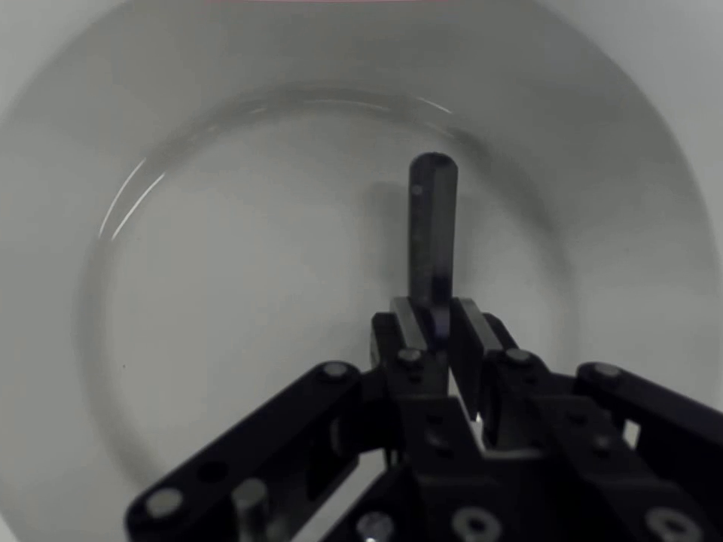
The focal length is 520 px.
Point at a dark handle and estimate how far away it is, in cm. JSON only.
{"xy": [433, 226], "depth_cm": 16.6}
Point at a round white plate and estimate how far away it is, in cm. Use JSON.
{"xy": [27, 271], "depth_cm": 18.1}
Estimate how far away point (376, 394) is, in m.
0.12
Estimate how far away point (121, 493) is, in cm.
19.4
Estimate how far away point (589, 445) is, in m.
0.09
